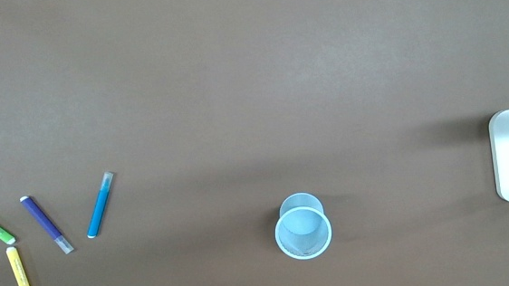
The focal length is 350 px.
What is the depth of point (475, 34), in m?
0.596
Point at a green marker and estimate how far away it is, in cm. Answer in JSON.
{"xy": [6, 237], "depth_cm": 65.8}
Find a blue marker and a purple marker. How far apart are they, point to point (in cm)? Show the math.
Blue marker: at (105, 185), depth ≈ 64.3 cm
Purple marker: at (27, 201), depth ≈ 64.5 cm
Gap in the image plane ≈ 15.0 cm
Depth gap = 64.5 - 64.3 = 0.2 cm
Straight-line distance = √(gap in the image plane² + depth gap²) = √(15.0² + 0.2²) = 15.0 cm
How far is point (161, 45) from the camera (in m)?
0.605
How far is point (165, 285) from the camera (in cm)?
69.0
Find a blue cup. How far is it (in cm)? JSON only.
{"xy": [302, 228], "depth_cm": 64.8}
